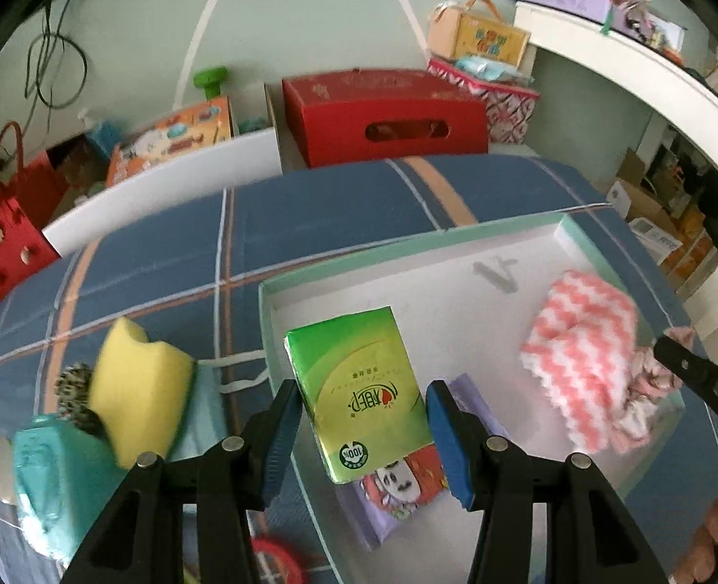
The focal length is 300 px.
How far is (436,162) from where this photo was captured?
0.347 metres

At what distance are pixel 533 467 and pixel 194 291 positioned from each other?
253 millimetres

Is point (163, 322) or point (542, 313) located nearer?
point (542, 313)

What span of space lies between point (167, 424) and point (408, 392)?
12.2cm

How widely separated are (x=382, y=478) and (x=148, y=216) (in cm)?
36.7

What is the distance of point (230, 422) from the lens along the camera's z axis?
0.164 meters

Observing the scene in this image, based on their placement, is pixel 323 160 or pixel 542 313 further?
pixel 323 160

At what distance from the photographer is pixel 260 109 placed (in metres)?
0.521

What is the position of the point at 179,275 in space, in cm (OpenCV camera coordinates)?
(-16.2, -1.7, 23.5)

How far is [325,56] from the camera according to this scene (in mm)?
491

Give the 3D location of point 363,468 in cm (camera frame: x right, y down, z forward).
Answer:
(0.2, 6.5, 9.7)

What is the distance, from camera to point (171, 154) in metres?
0.348

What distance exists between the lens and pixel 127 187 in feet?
0.948

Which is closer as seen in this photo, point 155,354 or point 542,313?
point 155,354

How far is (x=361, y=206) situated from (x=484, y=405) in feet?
0.695

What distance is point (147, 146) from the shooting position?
0.355 m

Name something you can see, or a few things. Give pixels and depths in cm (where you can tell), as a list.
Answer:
- teal pack (57, 483)
- yellow sponge (139, 390): 11.7 cm
- purple cartoon-printed pack (402, 487): 12.2 cm
- green tissue pack (363, 395): 10.8 cm
- blue plaid bed cover (144, 249): 25.8 cm
- shallow white box (411, 264): 22.6 cm

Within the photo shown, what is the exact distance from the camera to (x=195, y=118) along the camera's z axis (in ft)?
1.234
